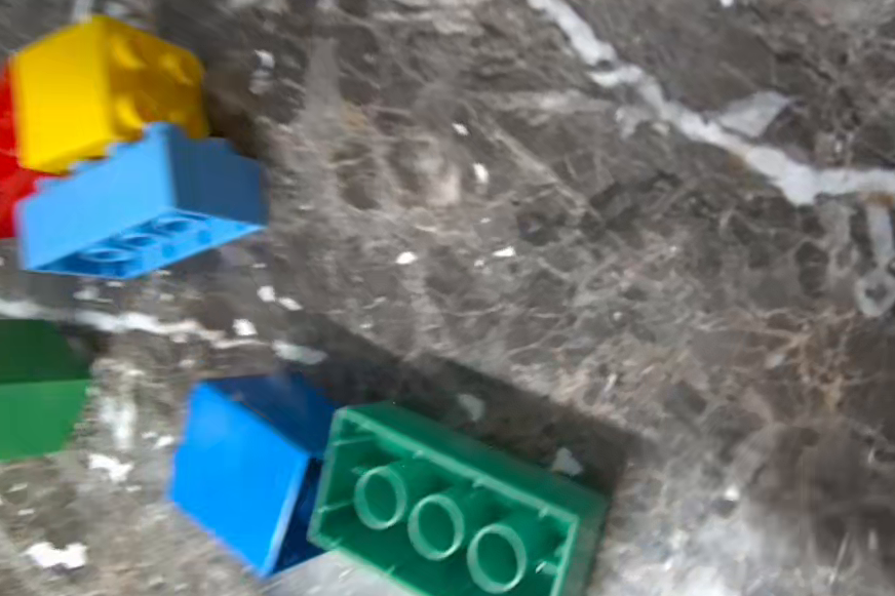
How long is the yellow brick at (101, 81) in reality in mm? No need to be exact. About 53 millimetres.
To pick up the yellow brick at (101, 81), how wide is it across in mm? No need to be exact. About 32 millimetres, judging by the image.
